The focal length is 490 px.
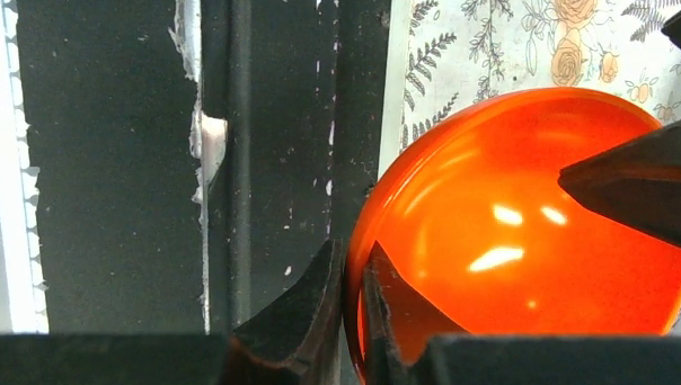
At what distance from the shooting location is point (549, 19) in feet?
0.880

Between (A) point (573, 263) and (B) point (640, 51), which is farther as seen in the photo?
(B) point (640, 51)

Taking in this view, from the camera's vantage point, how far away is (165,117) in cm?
18.7

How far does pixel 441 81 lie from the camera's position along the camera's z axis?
0.245 metres

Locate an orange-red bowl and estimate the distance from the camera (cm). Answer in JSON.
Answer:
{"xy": [515, 240], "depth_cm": 16.9}

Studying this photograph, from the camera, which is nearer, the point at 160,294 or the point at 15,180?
the point at 15,180

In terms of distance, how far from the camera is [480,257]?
16.9 cm

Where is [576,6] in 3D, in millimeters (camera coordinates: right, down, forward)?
(137, -108, 275)

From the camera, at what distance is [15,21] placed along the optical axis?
16.0 centimetres

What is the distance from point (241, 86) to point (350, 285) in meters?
0.123

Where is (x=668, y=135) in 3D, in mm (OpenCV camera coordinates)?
(66, -11, 95)

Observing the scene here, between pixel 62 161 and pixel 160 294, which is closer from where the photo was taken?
pixel 62 161

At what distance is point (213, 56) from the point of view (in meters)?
0.192

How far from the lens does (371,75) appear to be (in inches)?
9.16

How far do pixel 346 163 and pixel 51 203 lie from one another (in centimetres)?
12.4

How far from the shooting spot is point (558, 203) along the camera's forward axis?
0.165 metres

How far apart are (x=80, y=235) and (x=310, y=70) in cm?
11.2
